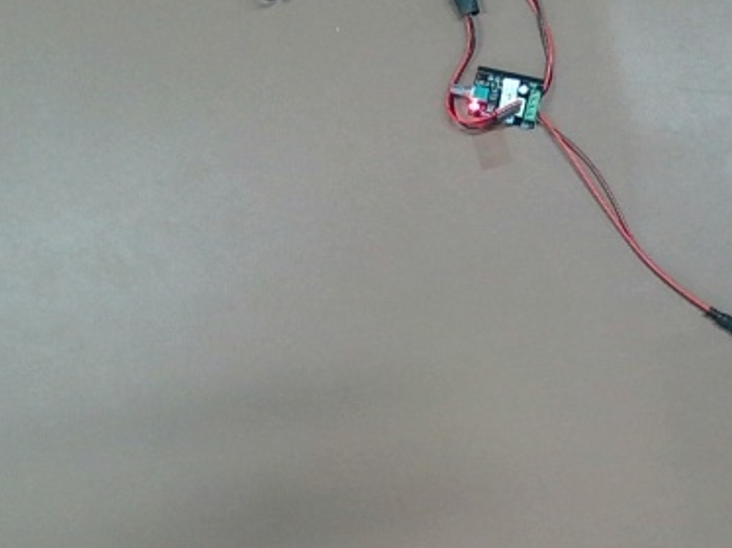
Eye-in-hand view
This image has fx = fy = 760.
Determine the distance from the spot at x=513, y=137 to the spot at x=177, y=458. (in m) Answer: 0.369
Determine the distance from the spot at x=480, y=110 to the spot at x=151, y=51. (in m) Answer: 0.253
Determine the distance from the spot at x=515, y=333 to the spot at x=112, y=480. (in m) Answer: 0.355
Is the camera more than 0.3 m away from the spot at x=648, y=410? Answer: yes
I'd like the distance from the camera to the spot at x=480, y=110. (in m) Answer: 0.554
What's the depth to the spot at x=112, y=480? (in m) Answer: 0.643
